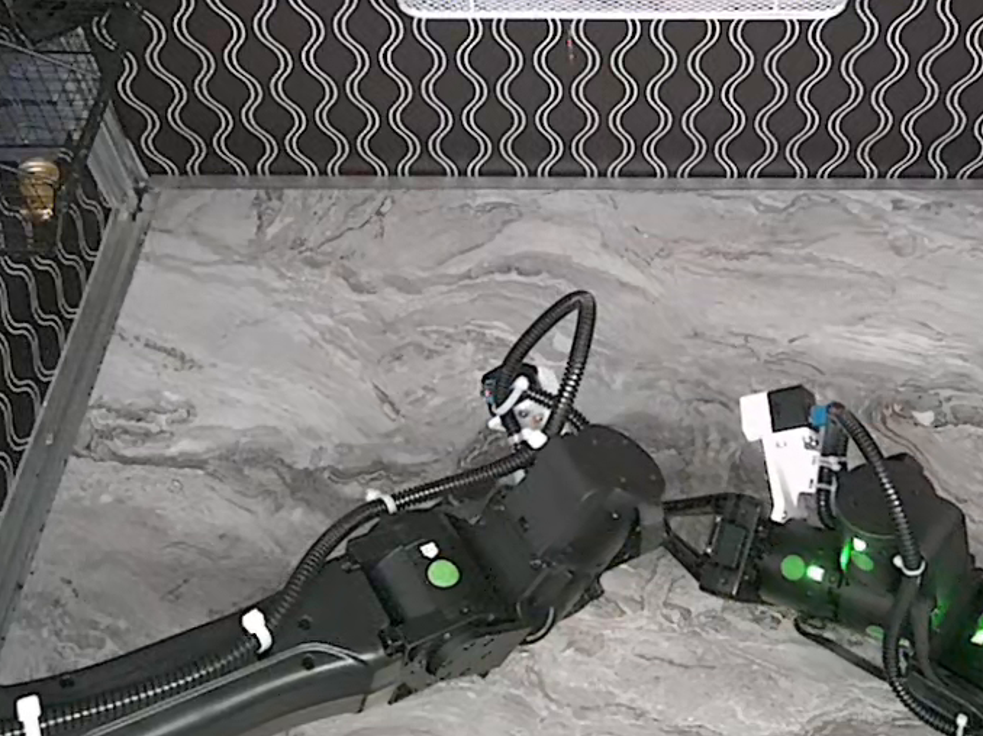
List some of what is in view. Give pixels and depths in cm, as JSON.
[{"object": "brass padlock in basket", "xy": [38, 176], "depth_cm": 82.0}]
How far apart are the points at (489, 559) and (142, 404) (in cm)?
60.0
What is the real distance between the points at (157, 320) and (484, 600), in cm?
70.1
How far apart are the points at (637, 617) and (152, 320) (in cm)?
58.0
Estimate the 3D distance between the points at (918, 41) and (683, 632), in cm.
63.9
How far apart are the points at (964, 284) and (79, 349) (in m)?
0.936
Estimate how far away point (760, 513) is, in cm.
68.3
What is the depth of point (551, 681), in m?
0.878
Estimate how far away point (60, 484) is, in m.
0.996
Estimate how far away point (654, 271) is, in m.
1.149
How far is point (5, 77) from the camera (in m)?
0.911
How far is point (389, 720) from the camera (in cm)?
86.4
